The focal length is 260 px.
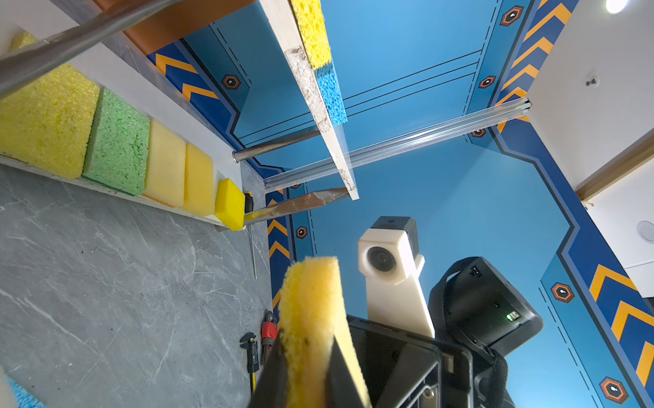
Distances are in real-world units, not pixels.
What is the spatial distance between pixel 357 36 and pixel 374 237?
559mm

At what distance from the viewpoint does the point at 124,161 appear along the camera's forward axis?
1.002 feet

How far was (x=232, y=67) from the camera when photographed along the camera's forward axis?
0.597 metres

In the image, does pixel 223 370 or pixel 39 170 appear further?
pixel 223 370

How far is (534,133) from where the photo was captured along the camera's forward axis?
0.889 m

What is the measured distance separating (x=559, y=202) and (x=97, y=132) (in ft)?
3.514

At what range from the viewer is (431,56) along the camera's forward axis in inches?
26.92

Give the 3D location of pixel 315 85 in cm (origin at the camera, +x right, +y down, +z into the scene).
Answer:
(-1.1, -9.5, 21.7)

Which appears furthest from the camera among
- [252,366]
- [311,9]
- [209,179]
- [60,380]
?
[252,366]

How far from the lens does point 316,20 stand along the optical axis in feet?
0.530

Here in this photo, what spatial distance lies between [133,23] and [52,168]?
0.195 m

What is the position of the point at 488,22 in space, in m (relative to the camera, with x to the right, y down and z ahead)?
(0.377, -0.401, 0.633)

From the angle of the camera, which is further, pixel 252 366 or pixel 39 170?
pixel 252 366

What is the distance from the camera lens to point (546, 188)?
82.7cm

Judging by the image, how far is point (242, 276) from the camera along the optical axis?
684 mm

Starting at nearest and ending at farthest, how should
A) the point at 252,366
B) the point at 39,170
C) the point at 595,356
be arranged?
1. the point at 39,170
2. the point at 252,366
3. the point at 595,356

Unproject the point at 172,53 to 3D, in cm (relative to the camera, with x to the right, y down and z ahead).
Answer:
(-34.3, -31.3, 53.6)

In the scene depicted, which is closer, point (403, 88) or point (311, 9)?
point (311, 9)

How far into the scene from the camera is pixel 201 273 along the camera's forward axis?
527 millimetres

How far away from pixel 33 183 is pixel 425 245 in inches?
34.60

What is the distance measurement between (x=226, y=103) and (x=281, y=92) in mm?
151

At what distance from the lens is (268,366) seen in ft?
0.243

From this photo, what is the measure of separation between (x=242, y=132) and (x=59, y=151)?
22.72 inches
